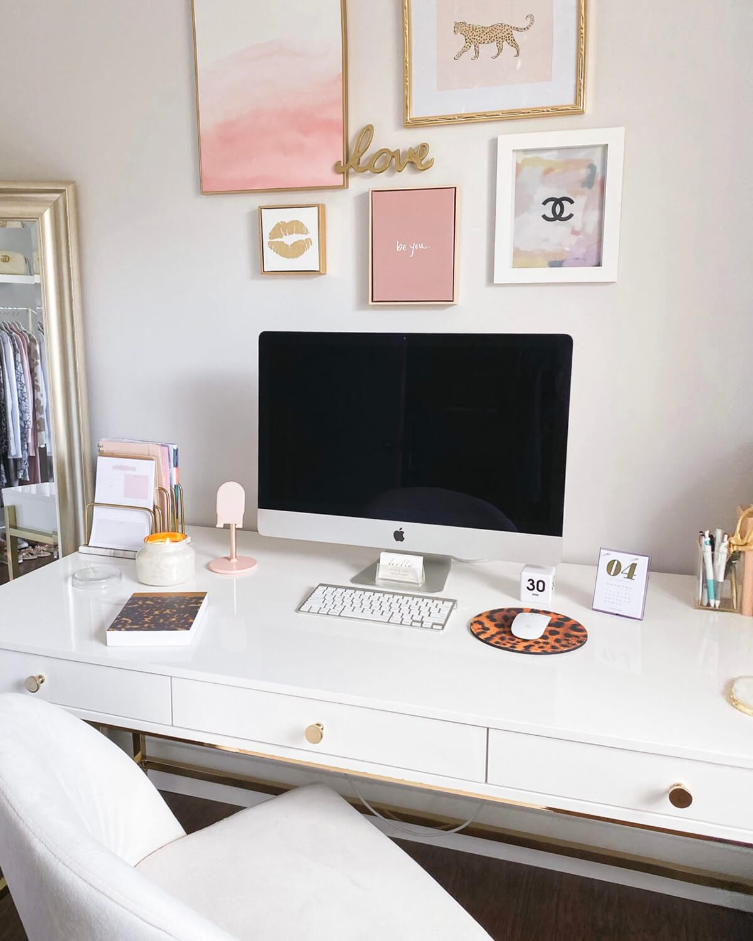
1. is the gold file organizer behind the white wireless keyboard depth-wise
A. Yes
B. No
A
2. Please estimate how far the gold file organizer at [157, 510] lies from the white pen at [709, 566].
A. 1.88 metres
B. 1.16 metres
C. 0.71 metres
B
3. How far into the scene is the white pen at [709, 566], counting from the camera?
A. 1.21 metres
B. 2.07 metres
B
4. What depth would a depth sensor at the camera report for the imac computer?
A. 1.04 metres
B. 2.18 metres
B
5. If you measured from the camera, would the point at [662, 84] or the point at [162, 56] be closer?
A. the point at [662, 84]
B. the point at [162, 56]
A
